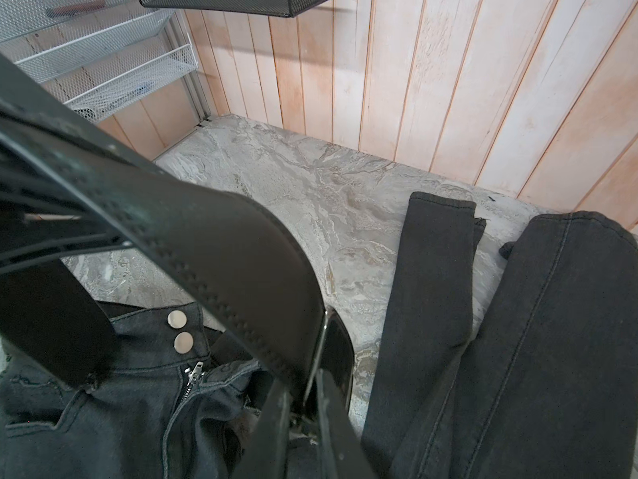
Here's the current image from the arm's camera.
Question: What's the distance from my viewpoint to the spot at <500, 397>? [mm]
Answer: It's 278 mm away.

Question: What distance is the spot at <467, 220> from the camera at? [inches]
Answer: Roughly 16.1 in from the viewpoint.

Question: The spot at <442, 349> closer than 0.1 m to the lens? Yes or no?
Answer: no

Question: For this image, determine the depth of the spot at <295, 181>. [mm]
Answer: I'd say 540 mm.

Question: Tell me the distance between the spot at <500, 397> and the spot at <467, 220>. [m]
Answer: The distance is about 0.222 m.

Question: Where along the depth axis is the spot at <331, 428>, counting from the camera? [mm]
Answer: About 65 mm from the camera.

